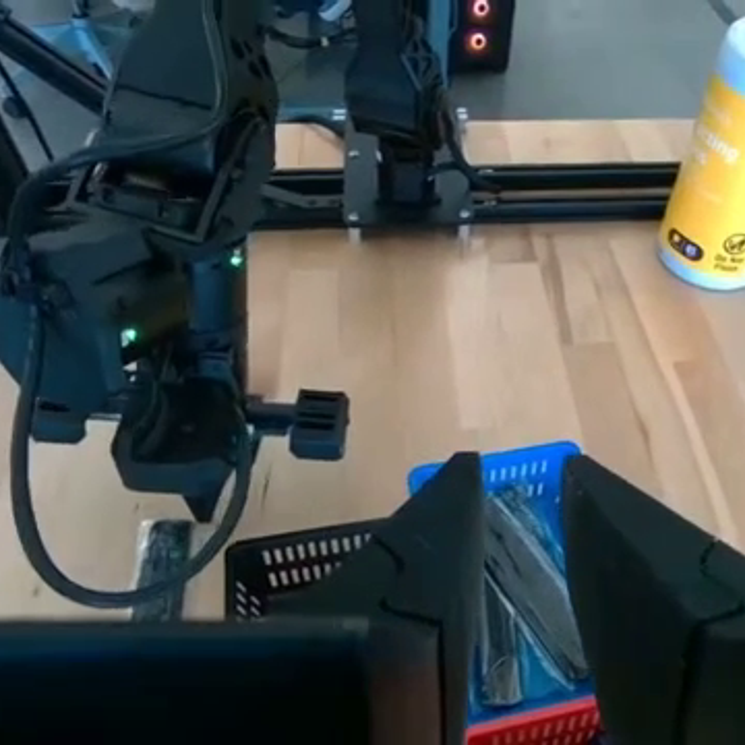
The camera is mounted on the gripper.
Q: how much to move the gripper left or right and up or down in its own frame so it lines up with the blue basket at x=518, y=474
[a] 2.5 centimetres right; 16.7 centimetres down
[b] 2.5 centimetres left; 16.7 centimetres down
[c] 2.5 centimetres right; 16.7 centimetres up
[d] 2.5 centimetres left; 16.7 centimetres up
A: [a]
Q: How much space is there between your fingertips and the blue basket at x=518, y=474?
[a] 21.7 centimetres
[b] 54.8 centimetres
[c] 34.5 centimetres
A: [c]
